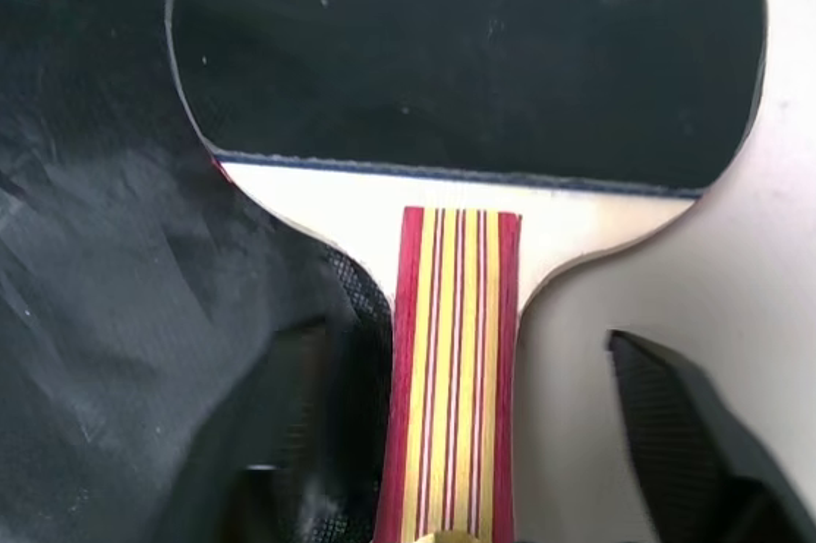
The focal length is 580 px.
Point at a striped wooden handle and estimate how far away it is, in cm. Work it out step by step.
Location: (454, 395)
Opposite edges: (393, 384), (510, 387)
Apparent span = √((510 − 393)² + (387 − 384)²) = 117 px
Real span ≈ 2.5 cm
Distance = focal length × real span ÷ apparent span = 580 × 2.5 ÷ 117 = 12.4 cm
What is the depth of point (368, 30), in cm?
14.9
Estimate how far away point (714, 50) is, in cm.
14.9
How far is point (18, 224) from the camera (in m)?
0.150
